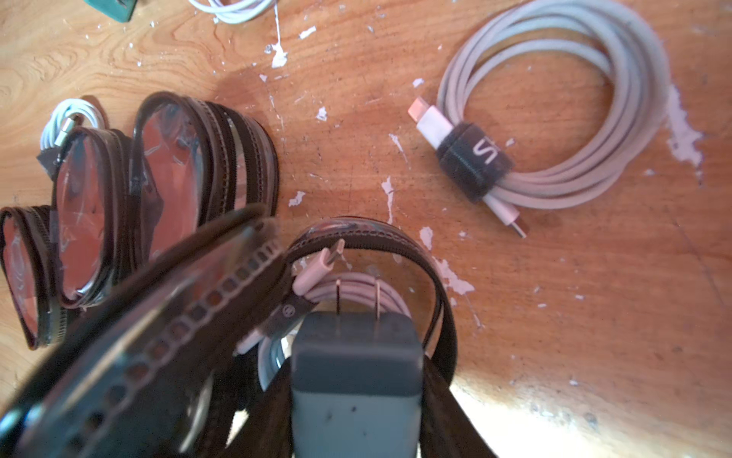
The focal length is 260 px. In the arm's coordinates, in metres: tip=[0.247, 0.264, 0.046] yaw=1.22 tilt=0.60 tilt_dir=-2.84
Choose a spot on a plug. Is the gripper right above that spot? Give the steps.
Plug: at (356, 357)
Going straight down, the gripper lands at: (359, 369)
Offset right in the picture: about 0.008 m
Offset up in the picture: about 0.016 m
Picture right, in the arm's axes = (cos(yaw), sin(yaw)) = (cos(1.22), sin(1.22)) = (0.344, 0.939)
Picture up, in the arm's axes = (-sin(yaw), cos(yaw)) = (-0.939, 0.344)
Move = offset right * picture right + offset up * picture up = 0.008 * (0.344, 0.939) + 0.016 * (-0.939, 0.344) = (-0.012, 0.013) m
New position = tip + move = (0.247, 0.264) + (-0.012, 0.013) = (0.235, 0.277) m
Length of the move = sqrt((-0.012)^2 + 0.013^2) = 0.018 m
Lined up (within 0.02 m)? 0.018 < 0.02, so yes
